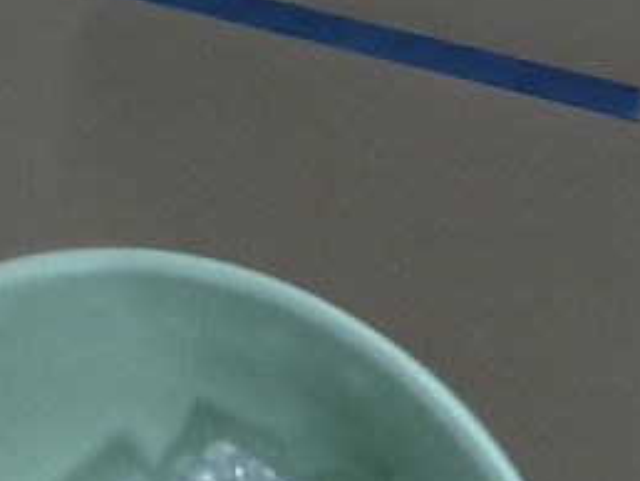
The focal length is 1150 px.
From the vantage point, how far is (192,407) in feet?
0.707

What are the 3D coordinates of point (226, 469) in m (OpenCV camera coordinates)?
(-0.016, 0.041, 0.217)

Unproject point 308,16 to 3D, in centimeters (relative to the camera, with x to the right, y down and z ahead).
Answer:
(-0.4, -6.8, 34.5)

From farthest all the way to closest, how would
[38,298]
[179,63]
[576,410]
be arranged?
[179,63] → [576,410] → [38,298]

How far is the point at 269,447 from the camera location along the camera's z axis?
8.52 inches

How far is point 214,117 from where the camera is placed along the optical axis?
355mm

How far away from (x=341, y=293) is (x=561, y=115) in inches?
3.32

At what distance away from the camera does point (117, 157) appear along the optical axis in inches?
14.34

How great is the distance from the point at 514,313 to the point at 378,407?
131 mm

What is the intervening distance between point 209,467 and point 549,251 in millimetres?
146

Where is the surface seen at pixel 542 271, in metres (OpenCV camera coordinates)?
(0.064, 0.009, 0.330)

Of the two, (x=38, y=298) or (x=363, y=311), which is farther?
(x=363, y=311)

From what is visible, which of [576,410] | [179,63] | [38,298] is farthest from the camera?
[179,63]

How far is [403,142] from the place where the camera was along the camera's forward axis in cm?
33.9

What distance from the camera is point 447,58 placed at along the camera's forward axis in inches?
13.17

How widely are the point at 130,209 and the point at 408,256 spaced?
0.087 m

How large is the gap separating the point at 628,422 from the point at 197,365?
0.160 m

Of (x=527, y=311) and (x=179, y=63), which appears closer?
(x=527, y=311)

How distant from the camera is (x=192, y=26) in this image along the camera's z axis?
356 millimetres

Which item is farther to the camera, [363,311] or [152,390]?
[363,311]

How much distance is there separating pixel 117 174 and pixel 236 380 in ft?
0.540

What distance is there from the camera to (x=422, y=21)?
13.23 inches

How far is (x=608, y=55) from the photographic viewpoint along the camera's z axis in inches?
12.64
